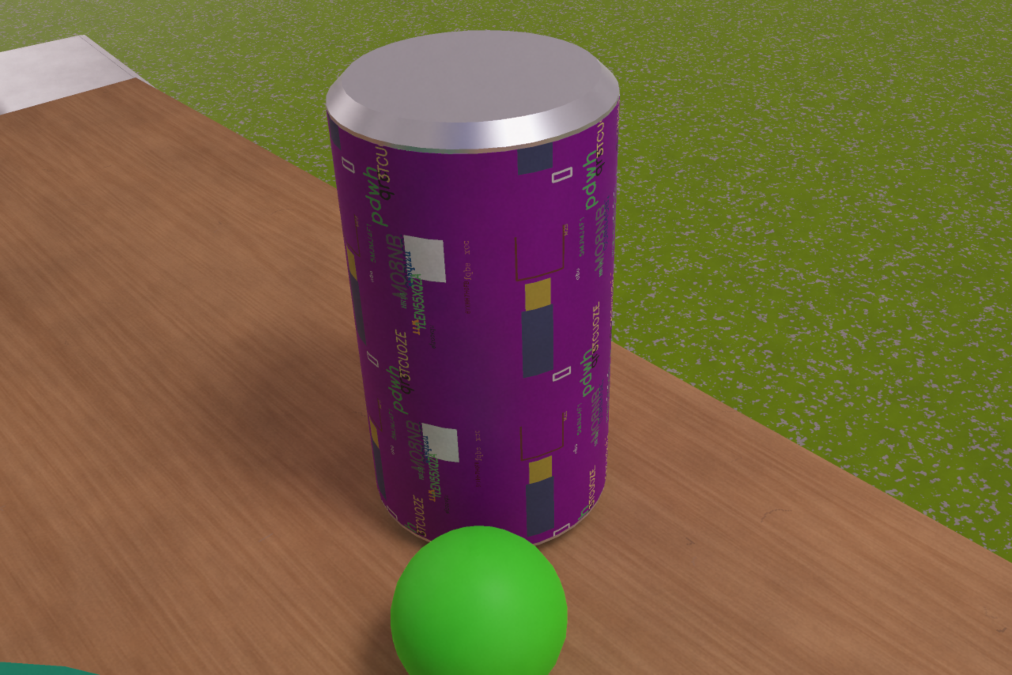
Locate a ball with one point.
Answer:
[478,607]

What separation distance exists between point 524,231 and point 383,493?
9.8cm

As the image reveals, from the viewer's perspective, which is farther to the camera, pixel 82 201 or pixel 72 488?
pixel 82 201

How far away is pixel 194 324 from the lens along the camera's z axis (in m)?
0.37

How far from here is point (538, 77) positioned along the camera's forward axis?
0.740 ft

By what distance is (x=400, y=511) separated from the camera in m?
0.28

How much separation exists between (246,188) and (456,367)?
26.1 cm

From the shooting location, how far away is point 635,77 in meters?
2.86

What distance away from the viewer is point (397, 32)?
3.26m

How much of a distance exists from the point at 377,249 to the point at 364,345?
0.03m

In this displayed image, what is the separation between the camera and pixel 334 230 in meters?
0.43

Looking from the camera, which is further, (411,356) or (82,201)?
(82,201)

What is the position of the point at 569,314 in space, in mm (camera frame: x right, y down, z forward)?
(15, -5, 236)

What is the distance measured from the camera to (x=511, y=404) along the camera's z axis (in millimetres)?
242

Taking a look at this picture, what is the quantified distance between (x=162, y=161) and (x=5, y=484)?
0.23 metres

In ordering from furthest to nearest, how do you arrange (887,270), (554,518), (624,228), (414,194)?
(624,228) > (887,270) > (554,518) > (414,194)

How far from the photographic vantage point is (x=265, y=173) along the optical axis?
47.5 cm

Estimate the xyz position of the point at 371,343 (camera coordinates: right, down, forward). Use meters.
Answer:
(-0.032, 0.001, 0.248)
